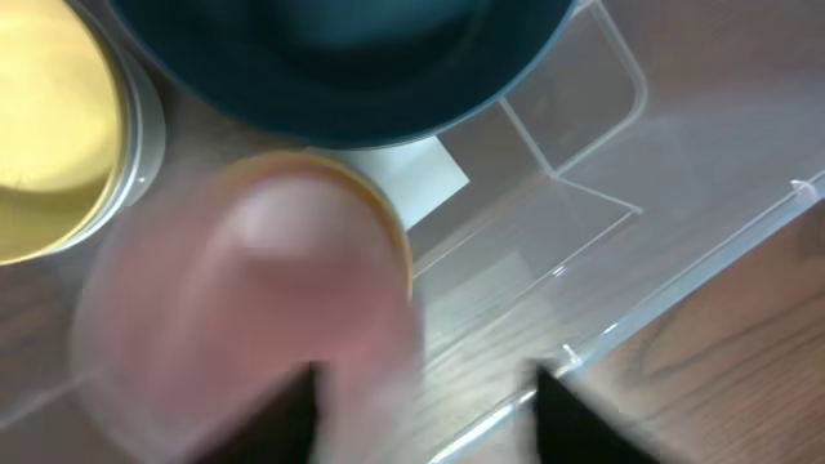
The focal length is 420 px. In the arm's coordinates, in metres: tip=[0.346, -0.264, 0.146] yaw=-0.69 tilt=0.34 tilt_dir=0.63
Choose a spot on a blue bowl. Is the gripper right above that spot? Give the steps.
Blue bowl: at (344, 72)
Spot straight below the gripper: (391, 256)
Error right in the picture ≈ -0.023 m
Error up in the picture ≈ 0.095 m
Picture right, in the arm's axes = (cos(yaw), sin(yaw)) = (cos(-0.69), sin(-0.69)) = (0.771, -0.637)
Picture up, in the arm's axes = (-sin(yaw), cos(yaw)) = (0.637, 0.771)
Move = error right × picture right + error up × picture up = -0.023 × (0.771, -0.637) + 0.095 × (0.637, 0.771) = (0.043, 0.088) m
Target = tip + move = (0.346, -0.264) + (0.043, 0.088) = (0.389, -0.176) m
Distance to move = √(0.043² + 0.088²) = 0.098 m
Lined up (within 0.02 m)? 0.098 ≥ 0.02, so no
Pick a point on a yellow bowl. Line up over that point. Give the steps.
Yellow bowl: at (61, 94)
Spot straight below the gripper: (391, 256)
Error right in the picture ≈ -0.155 m
Error up in the picture ≈ 0.083 m
Picture right, in the arm's axes = (cos(yaw), sin(yaw)) = (cos(-0.69), sin(-0.69)) = (0.771, -0.637)
Picture up, in the arm's axes = (-sin(yaw), cos(yaw)) = (0.637, 0.771)
Move = error right × picture right + error up × picture up = -0.155 × (0.771, -0.637) + 0.083 × (0.637, 0.771) = (-0.067, 0.163) m
Target = tip + move = (0.346, -0.264) + (-0.067, 0.163) = (0.279, -0.101) m
Distance to move = √((-0.067)² + 0.163²) = 0.176 m
Lined up before the move (within 0.02 m)? 0.176 ≥ 0.02, so no
